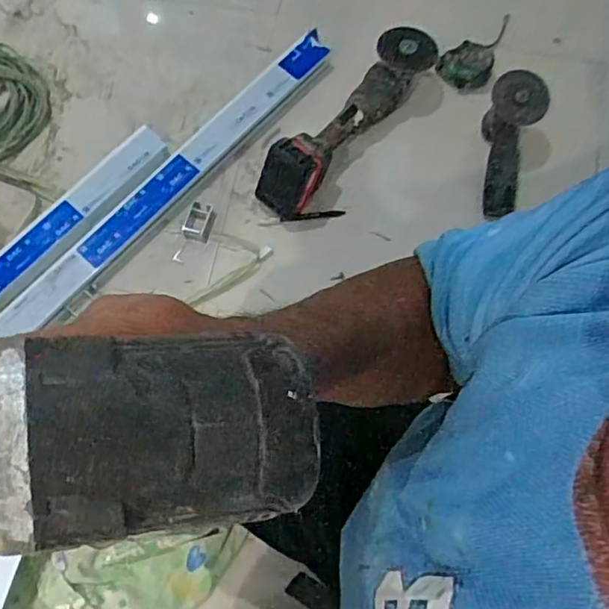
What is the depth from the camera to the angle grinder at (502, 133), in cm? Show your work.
Edge pixels: (533, 72), (484, 218)
Actual size parallel to the image plane ≈ 25.6 cm
Apparent size = √((533 - 484)² + (218 - 72)²) = 154 px
Focal length ≈ 600 px
Distance from the camera = focal length · actual size / apparent size = 600 · 25.6 / 154 = 99.7 cm
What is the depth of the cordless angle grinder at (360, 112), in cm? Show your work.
Edge pixels: (400, 26), (281, 221)
Actual size parallel to the image plane ≈ 38.6 cm
Apparent size = √((400 - 281)² + (221 - 26)²) = 228 px
Distance from the camera = focal length · actual size / apparent size = 600 · 38.6 / 228 = 101.6 cm
